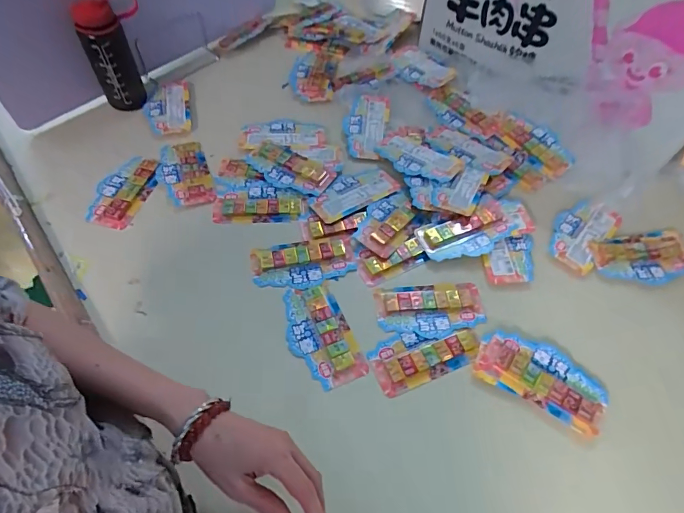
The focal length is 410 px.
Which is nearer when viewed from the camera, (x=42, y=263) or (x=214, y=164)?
(x=42, y=263)

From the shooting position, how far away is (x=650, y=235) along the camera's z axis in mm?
626

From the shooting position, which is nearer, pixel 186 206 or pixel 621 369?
pixel 621 369

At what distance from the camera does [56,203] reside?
0.63 m

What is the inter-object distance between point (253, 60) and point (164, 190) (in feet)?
1.21

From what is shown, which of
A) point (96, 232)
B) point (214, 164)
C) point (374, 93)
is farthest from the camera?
point (374, 93)

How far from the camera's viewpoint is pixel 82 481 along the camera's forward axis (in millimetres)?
231

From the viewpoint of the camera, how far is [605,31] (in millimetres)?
591

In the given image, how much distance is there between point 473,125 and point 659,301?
40.1 centimetres

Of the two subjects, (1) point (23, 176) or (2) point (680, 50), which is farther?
(1) point (23, 176)

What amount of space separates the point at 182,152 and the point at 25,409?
55.6cm

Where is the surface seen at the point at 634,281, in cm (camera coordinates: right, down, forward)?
(41.3, 3.6, 58.5)

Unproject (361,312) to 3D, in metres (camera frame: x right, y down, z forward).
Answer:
(0.027, 0.075, 0.556)

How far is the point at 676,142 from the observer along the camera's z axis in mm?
615

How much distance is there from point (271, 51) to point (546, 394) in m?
0.83

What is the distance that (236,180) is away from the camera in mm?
679

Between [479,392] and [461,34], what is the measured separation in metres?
0.63

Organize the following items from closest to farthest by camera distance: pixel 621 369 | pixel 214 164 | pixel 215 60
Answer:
1. pixel 621 369
2. pixel 214 164
3. pixel 215 60

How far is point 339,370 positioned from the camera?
508 millimetres

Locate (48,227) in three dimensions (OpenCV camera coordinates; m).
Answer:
(-0.427, -0.042, 0.603)

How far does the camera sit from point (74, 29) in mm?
633

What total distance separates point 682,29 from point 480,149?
0.29 metres

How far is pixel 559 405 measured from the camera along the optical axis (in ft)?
1.59
